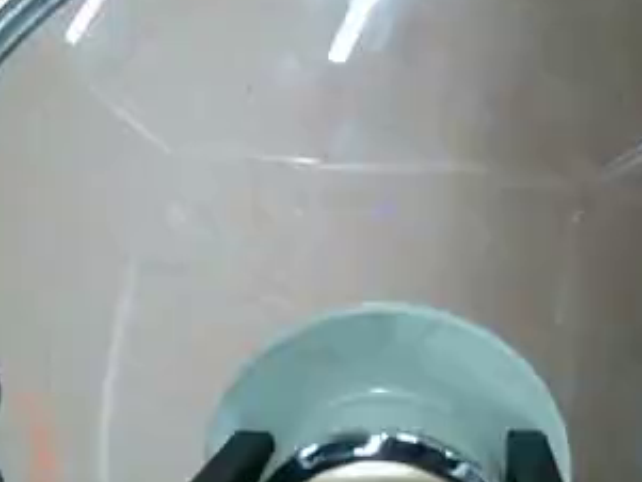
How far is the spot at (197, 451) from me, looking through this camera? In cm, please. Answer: approximately 23.4 cm
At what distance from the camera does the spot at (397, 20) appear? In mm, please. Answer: approximately 207 mm
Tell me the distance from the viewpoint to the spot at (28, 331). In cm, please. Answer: approximately 21.2 cm
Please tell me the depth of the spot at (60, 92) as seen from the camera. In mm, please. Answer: approximately 212 mm
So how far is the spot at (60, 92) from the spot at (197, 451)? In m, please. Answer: approximately 0.101 m
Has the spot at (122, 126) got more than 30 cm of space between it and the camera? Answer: no
